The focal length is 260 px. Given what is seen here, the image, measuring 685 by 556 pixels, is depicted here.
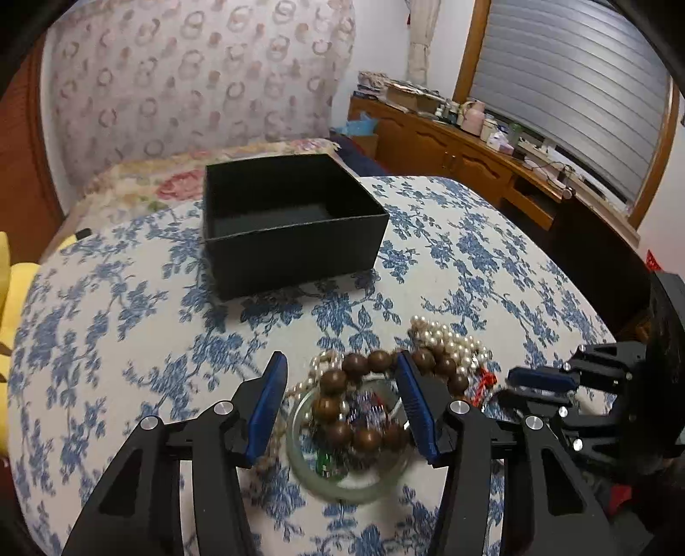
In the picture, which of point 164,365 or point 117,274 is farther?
point 117,274

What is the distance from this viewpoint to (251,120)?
158.9 centimetres

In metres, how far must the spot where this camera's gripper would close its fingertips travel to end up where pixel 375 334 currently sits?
0.056

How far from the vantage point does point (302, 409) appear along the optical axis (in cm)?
13.1

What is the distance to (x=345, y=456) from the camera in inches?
4.80

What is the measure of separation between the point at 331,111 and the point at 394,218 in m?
2.082

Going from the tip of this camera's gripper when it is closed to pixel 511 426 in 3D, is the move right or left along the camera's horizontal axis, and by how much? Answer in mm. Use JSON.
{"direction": "right", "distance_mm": 57}

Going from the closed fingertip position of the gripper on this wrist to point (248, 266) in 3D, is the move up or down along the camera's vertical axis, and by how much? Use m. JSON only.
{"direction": "up", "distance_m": 0.051}

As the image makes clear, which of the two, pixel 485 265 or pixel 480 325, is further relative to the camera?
pixel 485 265

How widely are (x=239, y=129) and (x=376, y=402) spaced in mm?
2090

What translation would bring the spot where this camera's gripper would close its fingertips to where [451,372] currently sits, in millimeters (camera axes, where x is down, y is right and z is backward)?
(13, 65, -10)

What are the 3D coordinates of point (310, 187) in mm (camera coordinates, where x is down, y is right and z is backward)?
(-110, -34, -265)

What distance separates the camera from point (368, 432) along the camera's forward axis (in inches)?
4.31

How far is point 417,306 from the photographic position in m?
0.205

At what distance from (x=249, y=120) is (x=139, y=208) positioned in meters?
1.329

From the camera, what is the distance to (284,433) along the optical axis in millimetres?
127

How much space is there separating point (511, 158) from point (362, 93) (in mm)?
1331

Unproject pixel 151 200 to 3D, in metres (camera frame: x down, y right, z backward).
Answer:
(-0.331, -0.694, -0.735)

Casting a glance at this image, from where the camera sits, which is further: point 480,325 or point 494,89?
point 494,89

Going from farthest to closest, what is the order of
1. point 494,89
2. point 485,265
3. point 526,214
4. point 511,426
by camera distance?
1. point 494,89
2. point 526,214
3. point 485,265
4. point 511,426

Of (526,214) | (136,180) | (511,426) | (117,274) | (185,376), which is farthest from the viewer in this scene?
(526,214)

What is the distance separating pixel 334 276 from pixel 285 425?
0.121 m

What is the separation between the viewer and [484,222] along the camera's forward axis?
33.5cm

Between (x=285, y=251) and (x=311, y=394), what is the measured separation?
3.57 inches

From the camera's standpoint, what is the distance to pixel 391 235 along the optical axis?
265 millimetres

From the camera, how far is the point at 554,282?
10.73 inches

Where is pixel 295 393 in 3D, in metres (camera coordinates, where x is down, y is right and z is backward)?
(0.059, -0.027, -0.142)
